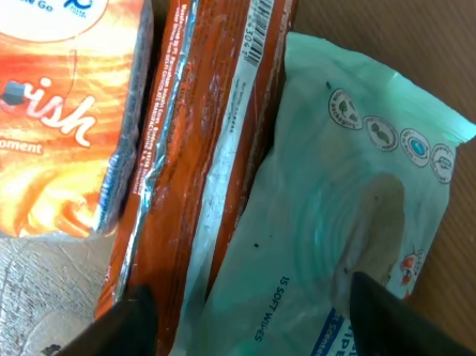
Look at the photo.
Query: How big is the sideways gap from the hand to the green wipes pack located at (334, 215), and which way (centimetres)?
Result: 2.7 right
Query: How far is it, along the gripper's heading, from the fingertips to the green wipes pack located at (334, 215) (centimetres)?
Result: 1.7
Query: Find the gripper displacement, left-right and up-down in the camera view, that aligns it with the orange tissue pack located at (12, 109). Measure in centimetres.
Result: 5.6 left, then 5.2 up
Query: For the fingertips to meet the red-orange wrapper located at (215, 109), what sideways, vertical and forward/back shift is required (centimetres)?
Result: 0.8 left, then 4.9 up, then 2.8 forward
